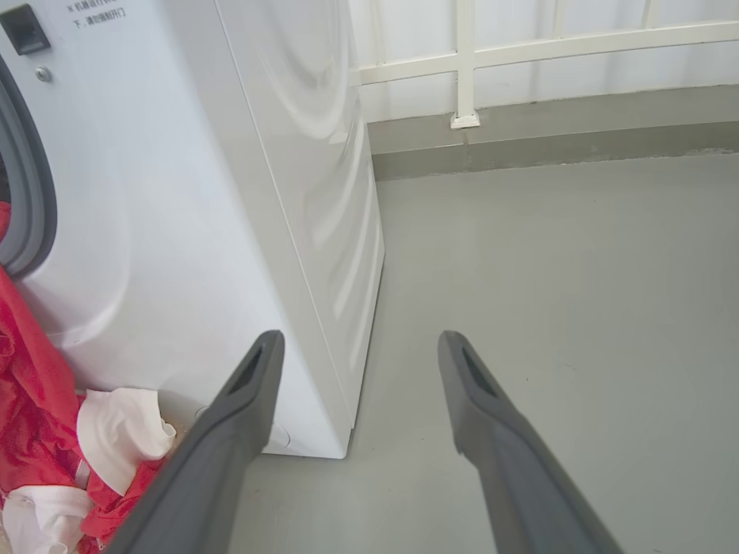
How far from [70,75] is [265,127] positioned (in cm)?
11.1

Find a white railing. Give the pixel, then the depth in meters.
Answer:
(469, 59), 0.816 meters

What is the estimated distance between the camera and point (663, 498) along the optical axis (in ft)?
1.177

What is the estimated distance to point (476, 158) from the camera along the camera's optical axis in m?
0.869

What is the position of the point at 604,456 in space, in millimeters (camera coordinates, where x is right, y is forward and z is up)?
(234, 396, -180)

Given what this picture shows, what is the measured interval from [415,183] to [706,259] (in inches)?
21.11

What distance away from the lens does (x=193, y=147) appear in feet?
0.659

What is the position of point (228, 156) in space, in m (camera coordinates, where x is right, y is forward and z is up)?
(-0.080, 0.213, 0.068)

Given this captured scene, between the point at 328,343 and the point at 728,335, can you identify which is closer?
the point at 328,343

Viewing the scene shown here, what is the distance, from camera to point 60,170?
0.790 feet

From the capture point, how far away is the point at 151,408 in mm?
371

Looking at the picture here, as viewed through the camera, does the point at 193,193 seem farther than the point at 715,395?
No

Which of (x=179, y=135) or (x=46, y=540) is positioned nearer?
(x=179, y=135)

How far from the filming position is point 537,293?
0.586 metres

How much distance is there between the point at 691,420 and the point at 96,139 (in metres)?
0.582

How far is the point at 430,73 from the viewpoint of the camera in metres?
0.834

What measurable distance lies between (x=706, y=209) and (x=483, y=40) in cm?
54.5

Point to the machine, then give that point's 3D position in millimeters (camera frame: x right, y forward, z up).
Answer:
(174,193), at (-117, 221, 49)

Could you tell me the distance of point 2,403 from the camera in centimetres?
32.3
